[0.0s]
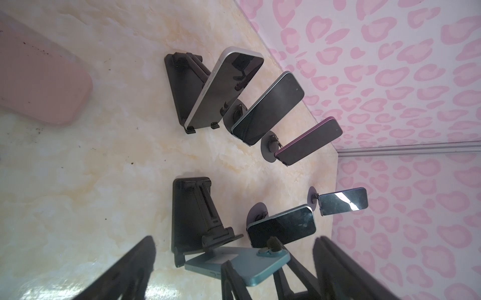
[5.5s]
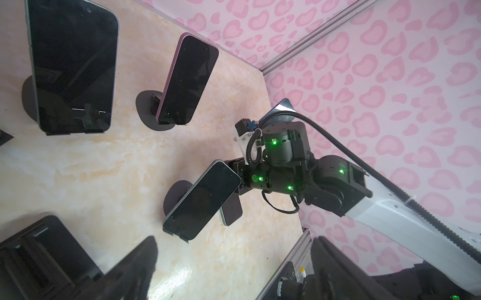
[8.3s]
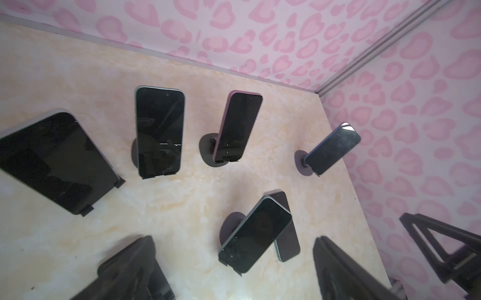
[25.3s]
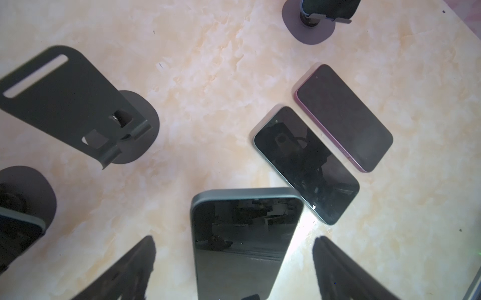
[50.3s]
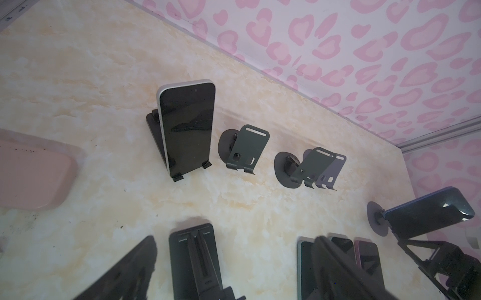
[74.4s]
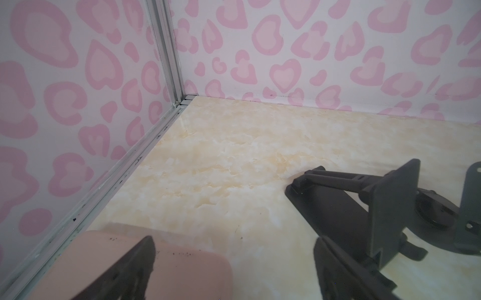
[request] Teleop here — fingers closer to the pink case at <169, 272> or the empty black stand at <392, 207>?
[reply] the pink case
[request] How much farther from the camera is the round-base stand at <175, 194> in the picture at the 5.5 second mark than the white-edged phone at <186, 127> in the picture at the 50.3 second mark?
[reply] 11.6 cm
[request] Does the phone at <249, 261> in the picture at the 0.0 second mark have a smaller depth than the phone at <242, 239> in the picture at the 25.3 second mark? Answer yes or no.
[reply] no
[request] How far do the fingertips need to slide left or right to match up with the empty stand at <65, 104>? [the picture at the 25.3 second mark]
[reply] left by 12.2 cm
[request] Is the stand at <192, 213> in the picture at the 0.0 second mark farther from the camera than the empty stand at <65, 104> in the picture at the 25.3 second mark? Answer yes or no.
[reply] yes
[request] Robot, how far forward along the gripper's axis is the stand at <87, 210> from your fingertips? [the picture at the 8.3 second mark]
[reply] 12.8 cm
